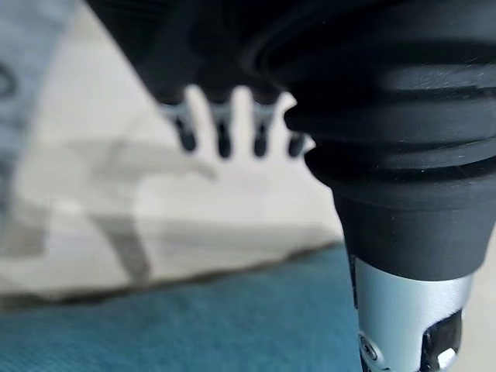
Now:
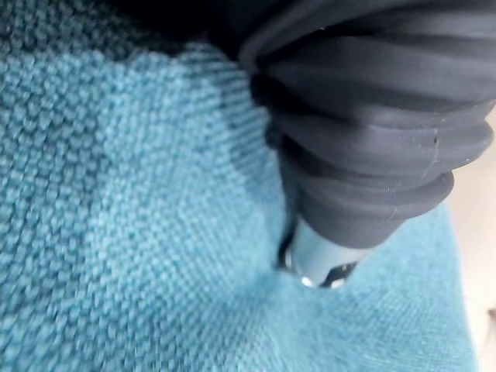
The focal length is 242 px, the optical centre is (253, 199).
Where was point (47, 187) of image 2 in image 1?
out of view
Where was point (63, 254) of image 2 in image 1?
out of view
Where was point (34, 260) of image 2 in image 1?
out of view
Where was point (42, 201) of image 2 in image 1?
out of view
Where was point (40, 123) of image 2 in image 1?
out of view
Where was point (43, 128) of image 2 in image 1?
out of view
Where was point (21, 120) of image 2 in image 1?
out of view
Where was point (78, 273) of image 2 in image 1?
out of view
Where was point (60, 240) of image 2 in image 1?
out of view
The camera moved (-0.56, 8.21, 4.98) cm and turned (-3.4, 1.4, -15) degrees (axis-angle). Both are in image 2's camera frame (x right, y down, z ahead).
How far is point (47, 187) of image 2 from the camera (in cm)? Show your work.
In image 1: out of view, so can't triangulate
Depth ~ 6.5 cm
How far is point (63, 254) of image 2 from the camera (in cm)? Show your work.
In image 1: out of view, so can't triangulate
Depth ~ 6.7 cm
